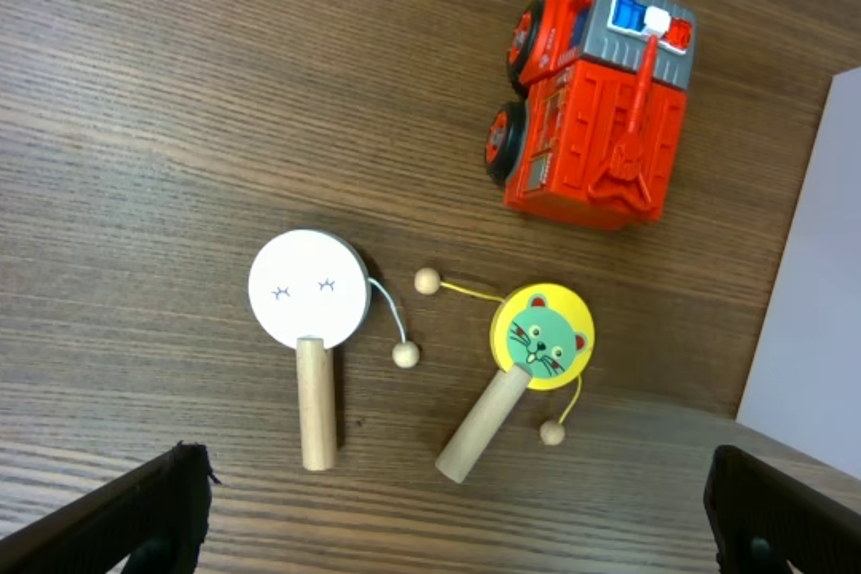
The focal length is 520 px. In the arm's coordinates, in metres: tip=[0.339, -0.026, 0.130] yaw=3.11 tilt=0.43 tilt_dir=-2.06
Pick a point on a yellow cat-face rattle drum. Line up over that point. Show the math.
Yellow cat-face rattle drum: pixel (542, 340)
Going straight down, the gripper lands at: (398, 341)
Error right in the image: about 0.067 m
Error up in the image: about -0.001 m
Image right, in the arm's axes = (cos(yaw), sin(yaw)) = (cos(3.11), sin(3.11)) = (-1.000, 0.032)
Image up, in the arm's axes = (-sin(yaw), cos(yaw)) = (-0.032, -1.000)
Move = error right * image right + error up * image up = 0.067 * (-1.000, 0.032) + (-0.001) * (-0.032, -1.000) = (-0.067, 0.003) m
Goal = tip + move = (0.339, -0.026) + (-0.067, 0.003) = (0.272, -0.023) m
Length of the move = sqrt((-0.067)^2 + 0.003^2) = 0.067 m
Lined up already (within 0.02 m)? 0.067 >= 0.02, so no
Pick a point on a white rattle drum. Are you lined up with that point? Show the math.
White rattle drum: pixel (308, 289)
Going straight down, the gripper lands at: (398, 341)
Error right in the image: about -0.037 m
Error up in the image: about 0.024 m
Image right, in the arm's axes = (cos(yaw), sin(yaw)) = (cos(3.11), sin(3.11)) = (-1.000, 0.032)
Image up, in the arm's axes = (-sin(yaw), cos(yaw)) = (-0.032, -1.000)
Move = error right * image right + error up * image up = -0.037 * (-1.000, 0.032) + 0.024 * (-0.032, -1.000) = (0.036, -0.025) m
Goal = tip + move = (0.339, -0.026) + (0.036, -0.025) = (0.375, -0.051) m
Length of the move = sqrt(0.036^2 + (-0.025)^2) = 0.044 m
Lined up (within 0.02 m)? 0.044 >= 0.02, so no
